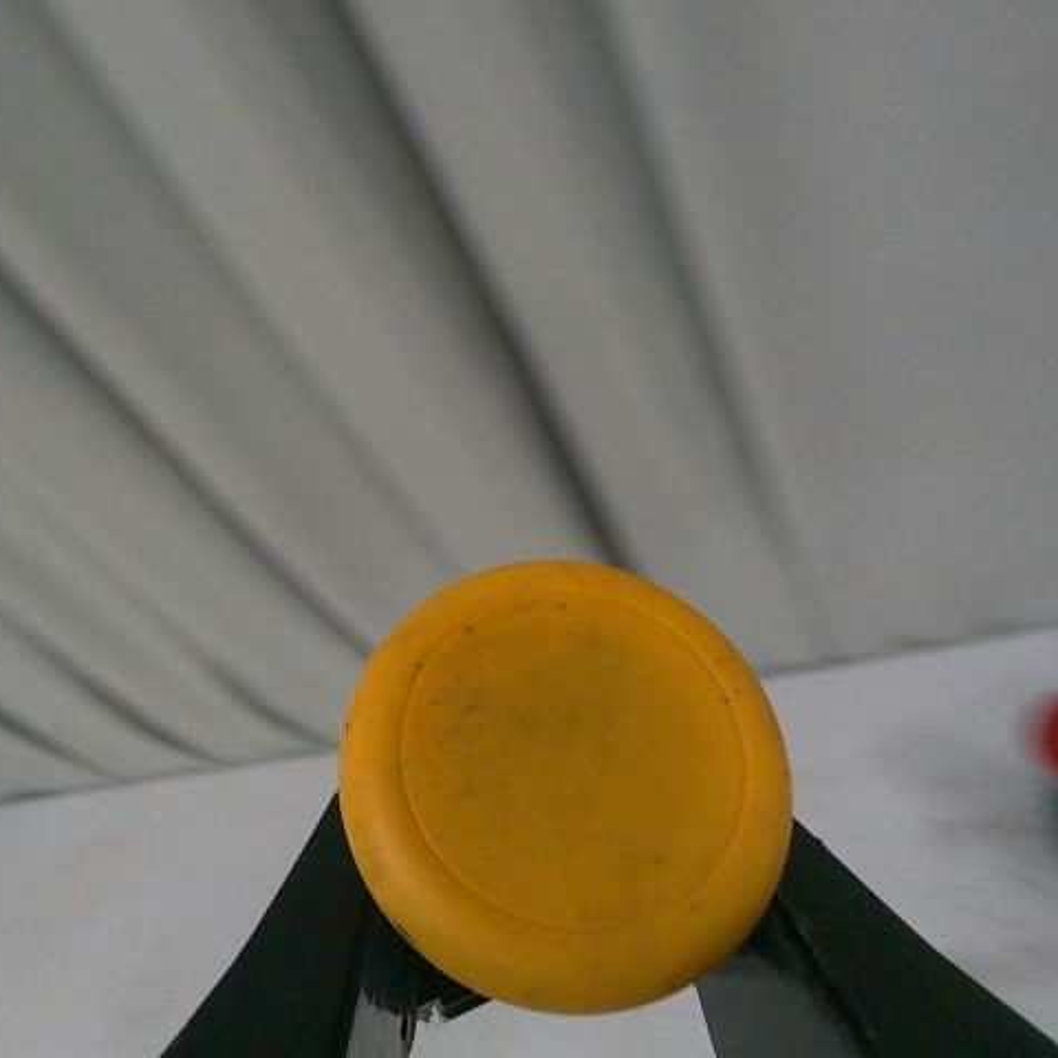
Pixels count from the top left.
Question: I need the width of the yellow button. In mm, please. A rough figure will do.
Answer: 36 mm

